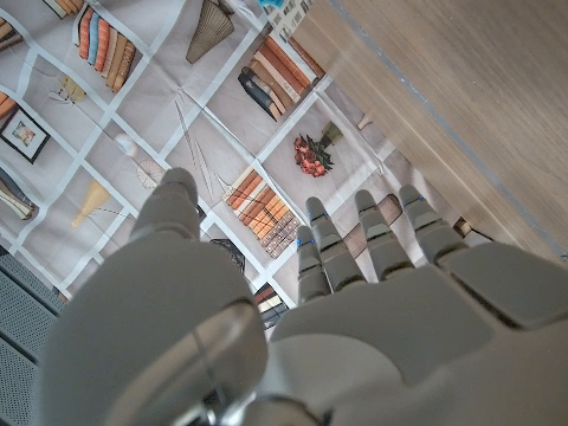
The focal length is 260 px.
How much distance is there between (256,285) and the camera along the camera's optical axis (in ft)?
2.119

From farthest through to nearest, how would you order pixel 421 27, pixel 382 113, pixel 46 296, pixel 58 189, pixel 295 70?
1. pixel 46 296
2. pixel 58 189
3. pixel 295 70
4. pixel 382 113
5. pixel 421 27

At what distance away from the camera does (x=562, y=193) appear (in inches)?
8.18

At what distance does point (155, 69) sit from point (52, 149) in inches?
12.94

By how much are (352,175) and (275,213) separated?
7.48 inches

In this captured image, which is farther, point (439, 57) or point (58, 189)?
point (58, 189)

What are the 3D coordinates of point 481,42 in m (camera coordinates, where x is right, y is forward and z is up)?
(0.128, 0.163, 0.102)

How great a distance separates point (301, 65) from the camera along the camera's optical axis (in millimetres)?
553

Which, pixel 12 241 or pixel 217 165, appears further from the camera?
pixel 12 241

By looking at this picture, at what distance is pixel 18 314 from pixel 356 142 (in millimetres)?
1622

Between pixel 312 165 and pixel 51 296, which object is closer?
pixel 312 165

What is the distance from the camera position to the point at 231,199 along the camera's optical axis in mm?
626

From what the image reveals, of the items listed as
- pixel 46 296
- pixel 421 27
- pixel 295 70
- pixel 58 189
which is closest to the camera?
pixel 421 27

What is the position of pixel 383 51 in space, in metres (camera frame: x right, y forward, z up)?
(0.107, 0.275, 0.157)

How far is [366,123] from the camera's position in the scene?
21.43 inches

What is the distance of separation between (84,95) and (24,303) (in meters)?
1.184

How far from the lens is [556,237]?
0.274 meters

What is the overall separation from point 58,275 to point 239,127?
24.30 inches

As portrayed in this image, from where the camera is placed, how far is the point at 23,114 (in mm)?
701

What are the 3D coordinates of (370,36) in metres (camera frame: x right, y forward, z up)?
(0.093, 0.275, 0.171)

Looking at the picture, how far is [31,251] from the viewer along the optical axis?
2.489ft

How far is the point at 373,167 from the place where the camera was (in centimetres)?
55.4

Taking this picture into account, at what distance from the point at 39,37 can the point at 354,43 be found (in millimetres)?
732
